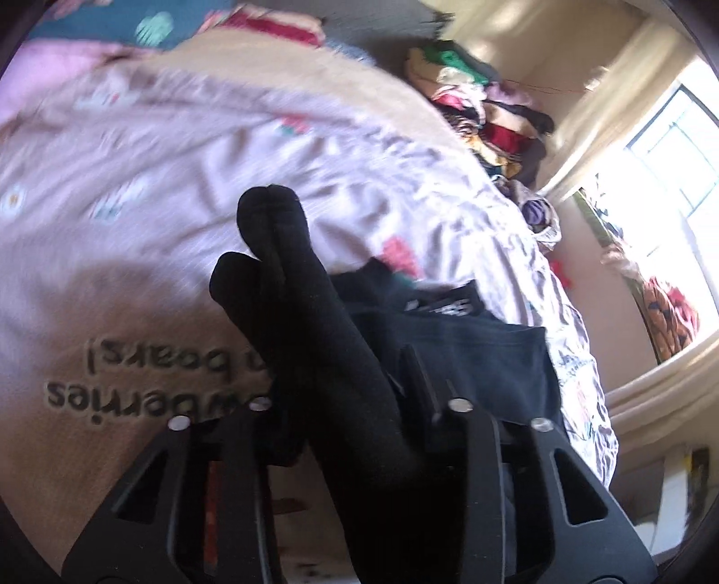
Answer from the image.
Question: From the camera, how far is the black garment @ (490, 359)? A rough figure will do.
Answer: The black garment @ (490, 359) lies at roughly 26 cm from the camera.

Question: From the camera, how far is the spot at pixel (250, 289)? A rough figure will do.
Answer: The spot at pixel (250, 289) lies at roughly 13 cm from the camera.

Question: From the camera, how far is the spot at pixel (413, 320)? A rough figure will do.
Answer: The spot at pixel (413, 320) lies at roughly 22 cm from the camera.

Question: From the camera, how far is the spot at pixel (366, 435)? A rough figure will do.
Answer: The spot at pixel (366, 435) lies at roughly 8 cm from the camera.

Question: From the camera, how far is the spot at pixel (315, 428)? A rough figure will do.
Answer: The spot at pixel (315, 428) lies at roughly 9 cm from the camera.

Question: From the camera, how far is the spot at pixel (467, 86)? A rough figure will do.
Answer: The spot at pixel (467, 86) lies at roughly 112 cm from the camera.

